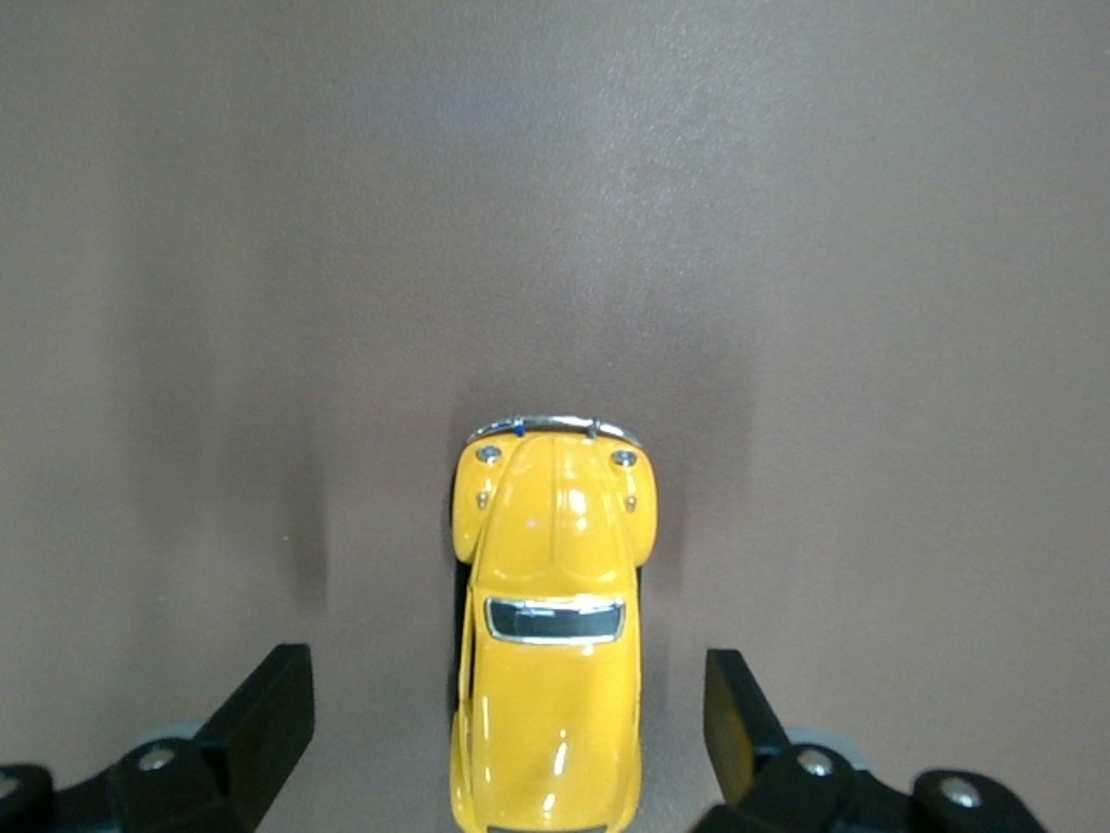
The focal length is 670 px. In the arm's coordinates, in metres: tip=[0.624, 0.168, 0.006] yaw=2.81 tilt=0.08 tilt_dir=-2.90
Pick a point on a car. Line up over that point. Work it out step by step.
Car: pixel (550, 642)
Spot straight below the gripper: (515, 663)
Gap right in the picture ≈ 0.007 m
Gap up in the picture ≈ 0.016 m
Picture right, in the arm's axes = (cos(yaw), sin(yaw)) = (cos(2.81), sin(2.81)) = (-0.946, 0.326)
Picture up, in the arm's axes = (-sin(yaw), cos(yaw)) = (-0.326, -0.946)
Move = gap right * picture right + gap up * picture up = 0.007 * (-0.946, 0.326) + 0.016 * (-0.326, -0.946) = (-0.012, -0.013) m
Target = tip + move = (0.624, 0.168) + (-0.012, -0.013) = (0.612, 0.155) m
Length of the move = sqrt((-0.012)^2 + (-0.013)^2) = 0.018 m
Already lined up (within 0.02 m)? 0.018 < 0.02, so yes
